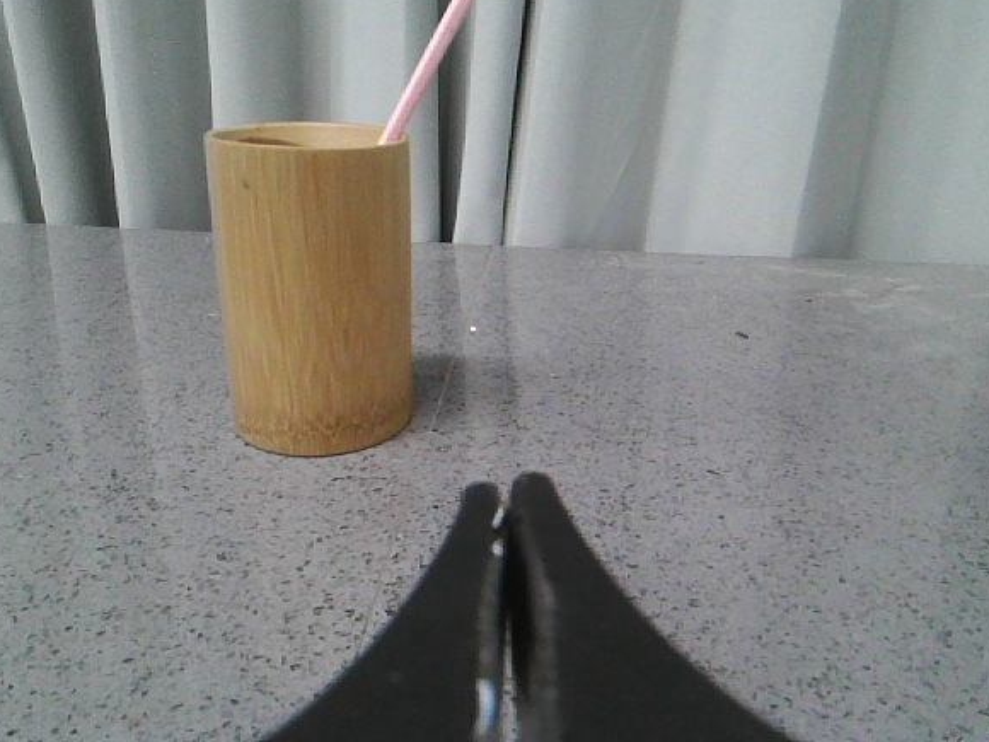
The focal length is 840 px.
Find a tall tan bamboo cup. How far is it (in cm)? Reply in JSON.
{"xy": [312, 289], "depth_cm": 32.4}
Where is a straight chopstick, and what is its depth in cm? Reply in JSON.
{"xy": [447, 34], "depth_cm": 35.0}
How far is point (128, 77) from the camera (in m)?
0.678
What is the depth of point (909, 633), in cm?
26.0
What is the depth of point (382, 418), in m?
0.359
